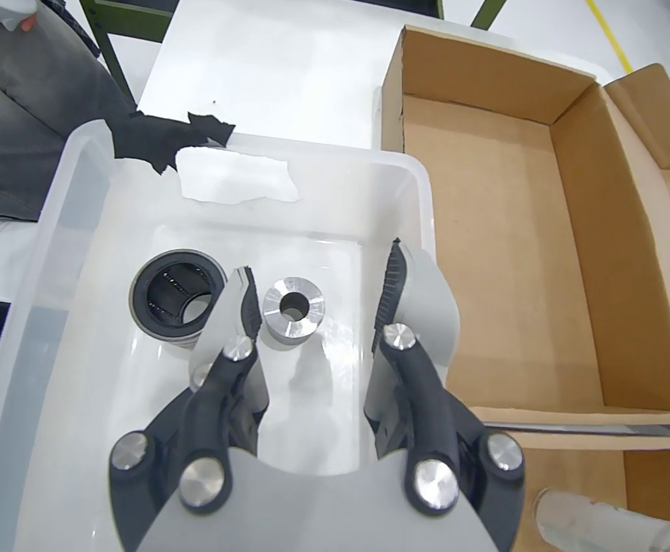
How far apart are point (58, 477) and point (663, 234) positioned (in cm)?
51.4

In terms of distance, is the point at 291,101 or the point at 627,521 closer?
the point at 627,521

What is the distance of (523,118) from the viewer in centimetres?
34.9

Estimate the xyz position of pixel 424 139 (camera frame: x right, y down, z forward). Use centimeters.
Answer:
(9.2, -14.2, 31.8)

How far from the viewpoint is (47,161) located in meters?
0.442

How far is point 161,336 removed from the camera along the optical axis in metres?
0.160

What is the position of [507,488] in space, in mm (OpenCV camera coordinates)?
(36, 45, 64)

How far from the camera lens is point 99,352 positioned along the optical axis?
0.707 ft

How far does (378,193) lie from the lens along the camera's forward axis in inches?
8.34

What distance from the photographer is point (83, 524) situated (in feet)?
0.603

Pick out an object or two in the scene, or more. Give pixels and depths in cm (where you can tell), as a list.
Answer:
- silver metal ring (293, 310)
- black round bearing (169, 300): 20.1 cm
- clear plastic bin (76, 152)

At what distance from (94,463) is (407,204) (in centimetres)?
26.3

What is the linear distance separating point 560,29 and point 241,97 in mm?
2204

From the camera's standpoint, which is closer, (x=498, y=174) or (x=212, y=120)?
(x=212, y=120)

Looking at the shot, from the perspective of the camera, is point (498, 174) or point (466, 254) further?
point (498, 174)

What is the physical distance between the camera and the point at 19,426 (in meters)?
0.131

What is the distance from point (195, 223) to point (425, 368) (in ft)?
0.760

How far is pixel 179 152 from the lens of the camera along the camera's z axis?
179 millimetres
